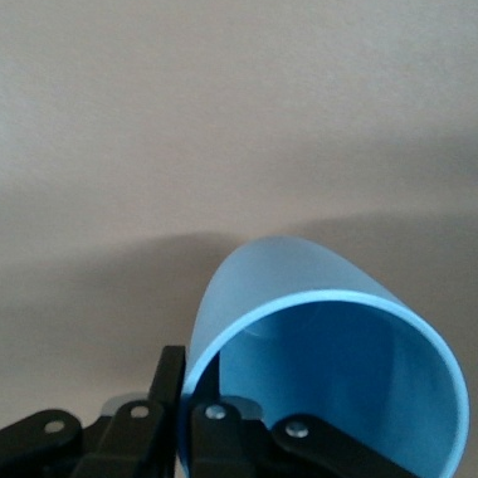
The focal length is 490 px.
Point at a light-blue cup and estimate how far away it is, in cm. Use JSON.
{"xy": [310, 337], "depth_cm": 23.8}
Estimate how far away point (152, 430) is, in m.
0.113
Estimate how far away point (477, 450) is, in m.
0.304
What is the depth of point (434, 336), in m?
0.126
